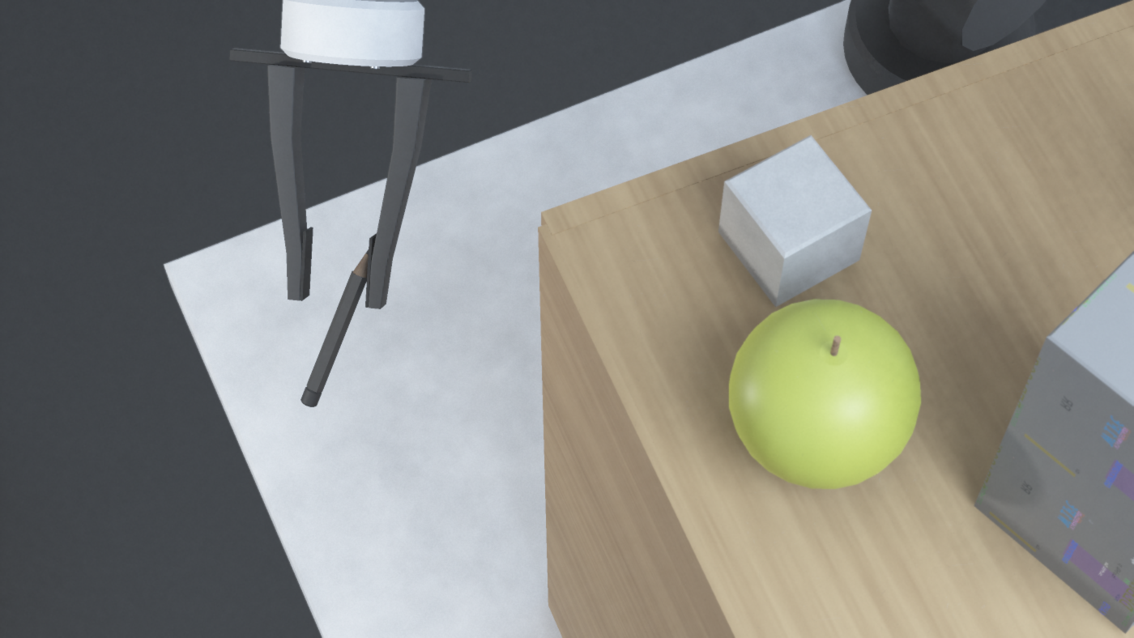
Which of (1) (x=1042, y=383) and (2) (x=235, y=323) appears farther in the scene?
(2) (x=235, y=323)

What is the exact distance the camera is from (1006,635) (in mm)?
705

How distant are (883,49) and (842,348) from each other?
617mm

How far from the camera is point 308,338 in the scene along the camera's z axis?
3.990 feet

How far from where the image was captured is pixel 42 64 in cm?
218.2

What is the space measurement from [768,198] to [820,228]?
0.02m

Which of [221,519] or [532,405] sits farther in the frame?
[221,519]

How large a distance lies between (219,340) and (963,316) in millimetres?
572

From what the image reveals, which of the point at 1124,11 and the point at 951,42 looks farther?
the point at 951,42

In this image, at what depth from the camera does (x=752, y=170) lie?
749 mm

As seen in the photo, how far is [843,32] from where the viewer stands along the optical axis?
4.333 feet

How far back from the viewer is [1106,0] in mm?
2219

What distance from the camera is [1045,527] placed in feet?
2.29

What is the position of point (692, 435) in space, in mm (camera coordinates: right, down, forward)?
(45, 42, 741)

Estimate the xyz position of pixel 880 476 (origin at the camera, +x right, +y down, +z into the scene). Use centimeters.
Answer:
(11.1, 5.6, 73.3)

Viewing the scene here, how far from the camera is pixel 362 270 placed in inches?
41.21

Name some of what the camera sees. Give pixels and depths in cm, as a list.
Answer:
- block (793,220): 73.9 cm

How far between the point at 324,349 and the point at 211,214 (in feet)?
3.51
